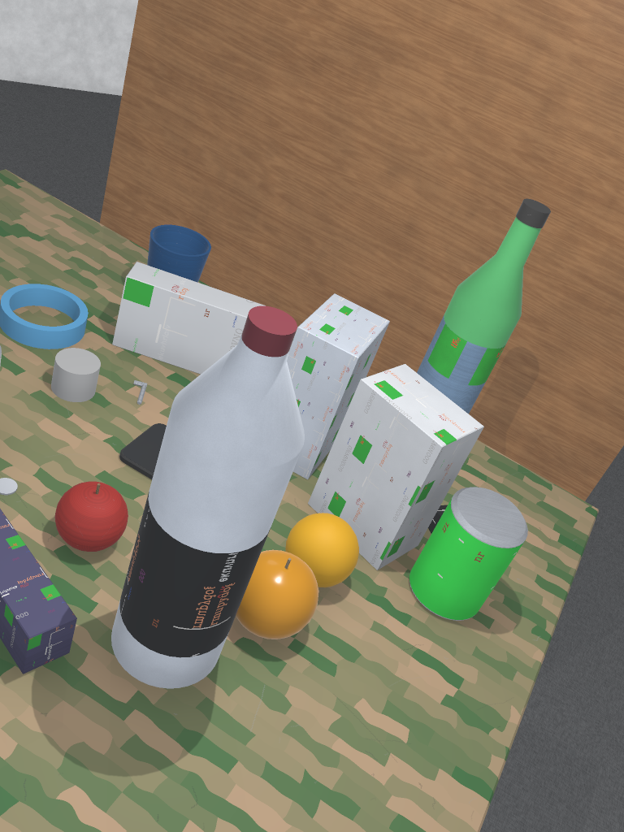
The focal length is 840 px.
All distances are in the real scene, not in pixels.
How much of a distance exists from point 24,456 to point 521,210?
0.543 m

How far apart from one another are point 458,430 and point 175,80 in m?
0.864

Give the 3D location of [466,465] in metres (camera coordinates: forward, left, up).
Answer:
(0.991, -0.183, -0.058)

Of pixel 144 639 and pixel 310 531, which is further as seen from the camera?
pixel 310 531

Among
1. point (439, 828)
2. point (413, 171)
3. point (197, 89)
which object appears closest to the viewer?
point (439, 828)

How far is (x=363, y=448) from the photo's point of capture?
0.778 metres

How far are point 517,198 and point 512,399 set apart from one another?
304 mm

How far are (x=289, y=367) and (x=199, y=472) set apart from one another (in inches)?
12.78

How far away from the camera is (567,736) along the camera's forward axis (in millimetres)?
1930

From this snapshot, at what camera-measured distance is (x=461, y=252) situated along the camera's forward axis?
1.221 metres

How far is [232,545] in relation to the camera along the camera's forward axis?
21.65 inches

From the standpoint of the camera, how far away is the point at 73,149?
11.713 ft

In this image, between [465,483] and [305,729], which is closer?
[305,729]

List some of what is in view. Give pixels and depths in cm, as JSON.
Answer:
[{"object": "box", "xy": [394, 461], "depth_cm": 75.6}]

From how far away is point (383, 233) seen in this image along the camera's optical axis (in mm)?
1265

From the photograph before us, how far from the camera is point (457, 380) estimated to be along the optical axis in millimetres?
933

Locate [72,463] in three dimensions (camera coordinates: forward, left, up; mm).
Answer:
(794, 227, -45)

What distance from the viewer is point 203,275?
145.4cm
